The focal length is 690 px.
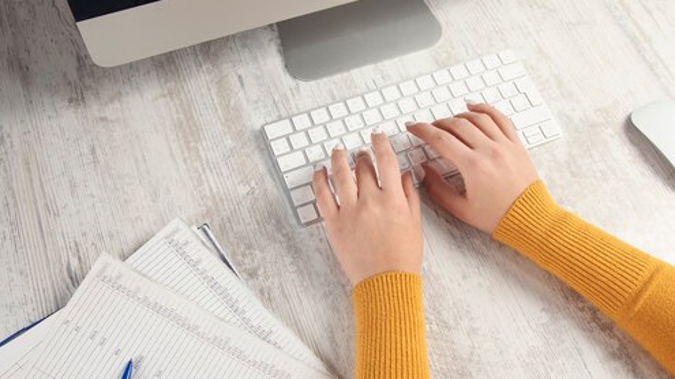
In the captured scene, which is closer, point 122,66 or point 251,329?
point 251,329

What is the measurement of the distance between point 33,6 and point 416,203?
0.48m

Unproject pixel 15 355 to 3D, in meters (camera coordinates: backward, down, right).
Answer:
(-0.58, 0.14, -0.26)

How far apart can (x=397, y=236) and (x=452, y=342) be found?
11 cm

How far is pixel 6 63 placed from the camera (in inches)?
29.1

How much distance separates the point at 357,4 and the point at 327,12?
0.04 metres

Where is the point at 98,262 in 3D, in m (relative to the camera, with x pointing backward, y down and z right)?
(-0.62, 0.06, -0.21)

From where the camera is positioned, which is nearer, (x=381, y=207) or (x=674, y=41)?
(x=381, y=207)

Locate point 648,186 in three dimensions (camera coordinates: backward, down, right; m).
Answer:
(-0.71, 0.00, 0.32)

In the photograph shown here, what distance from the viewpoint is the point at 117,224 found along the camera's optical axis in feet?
2.14

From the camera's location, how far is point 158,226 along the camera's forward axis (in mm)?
653

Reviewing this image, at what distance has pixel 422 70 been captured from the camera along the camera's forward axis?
2.51 ft

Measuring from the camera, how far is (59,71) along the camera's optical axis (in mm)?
740

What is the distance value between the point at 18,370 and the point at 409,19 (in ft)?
1.74

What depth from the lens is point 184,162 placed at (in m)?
0.69

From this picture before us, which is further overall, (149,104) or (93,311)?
(149,104)

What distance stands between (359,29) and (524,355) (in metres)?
0.39

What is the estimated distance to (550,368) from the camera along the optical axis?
2.00 feet

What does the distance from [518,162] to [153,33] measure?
1.21 ft

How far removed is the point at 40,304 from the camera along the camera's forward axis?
0.61 meters

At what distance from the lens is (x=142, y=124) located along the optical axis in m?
0.71
